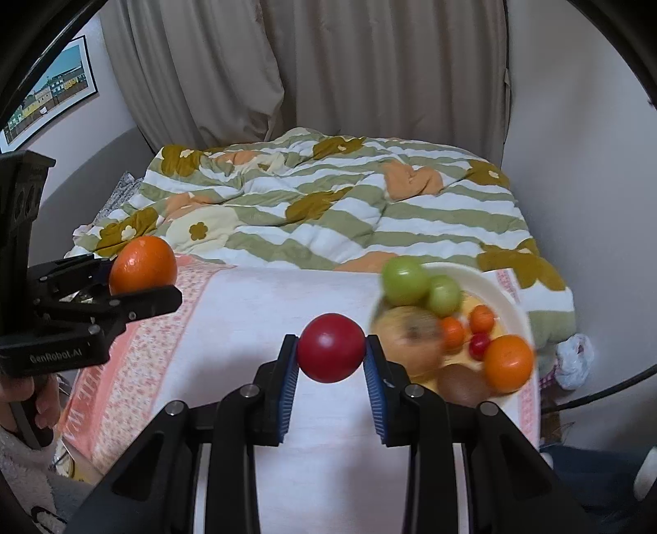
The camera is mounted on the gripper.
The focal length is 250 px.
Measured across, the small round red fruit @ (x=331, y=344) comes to 1.3 inches.
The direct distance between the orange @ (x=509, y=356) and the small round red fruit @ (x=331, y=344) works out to 7.6 inches.
